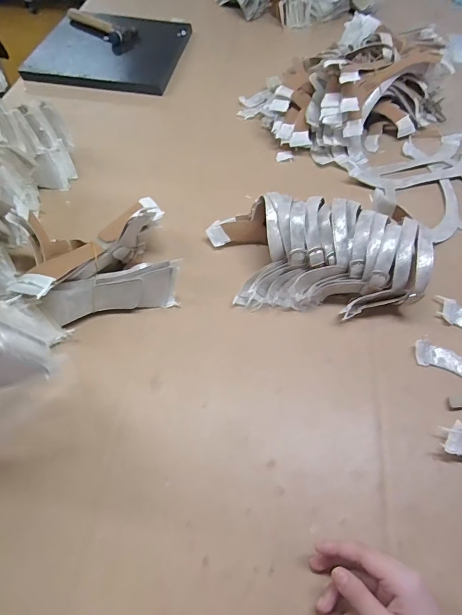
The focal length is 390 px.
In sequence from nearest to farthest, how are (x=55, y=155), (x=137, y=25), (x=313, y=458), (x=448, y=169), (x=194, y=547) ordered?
(x=194, y=547), (x=313, y=458), (x=55, y=155), (x=448, y=169), (x=137, y=25)

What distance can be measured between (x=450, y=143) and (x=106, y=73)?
0.712 m

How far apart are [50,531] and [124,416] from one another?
0.128m

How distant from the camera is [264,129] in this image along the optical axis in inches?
29.86

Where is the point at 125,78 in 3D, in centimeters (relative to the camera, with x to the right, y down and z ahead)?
(-22.6, -49.0, 84.4)

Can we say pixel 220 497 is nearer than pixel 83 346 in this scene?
Yes

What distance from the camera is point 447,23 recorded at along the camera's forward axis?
1.043m

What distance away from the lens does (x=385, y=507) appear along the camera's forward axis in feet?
1.327

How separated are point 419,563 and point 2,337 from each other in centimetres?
43.1

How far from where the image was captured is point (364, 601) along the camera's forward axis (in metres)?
0.324

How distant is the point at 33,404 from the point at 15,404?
0.023 metres

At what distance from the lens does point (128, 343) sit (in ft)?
1.677

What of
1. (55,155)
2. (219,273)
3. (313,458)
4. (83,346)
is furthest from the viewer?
(55,155)

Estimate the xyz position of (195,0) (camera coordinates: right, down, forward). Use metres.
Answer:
(-0.098, -0.840, 1.078)

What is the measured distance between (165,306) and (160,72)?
0.615 m

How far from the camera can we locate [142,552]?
15.04 inches

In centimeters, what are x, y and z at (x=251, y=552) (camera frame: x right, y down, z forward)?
(2.0, 23.6, 37.9)

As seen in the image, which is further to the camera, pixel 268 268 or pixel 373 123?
pixel 373 123

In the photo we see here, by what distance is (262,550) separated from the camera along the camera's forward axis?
38.0 centimetres

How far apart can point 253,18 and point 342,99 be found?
548 millimetres

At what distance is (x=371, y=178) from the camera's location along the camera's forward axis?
0.682 m

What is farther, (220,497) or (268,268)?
(268,268)

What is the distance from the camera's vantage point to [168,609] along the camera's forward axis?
357 mm
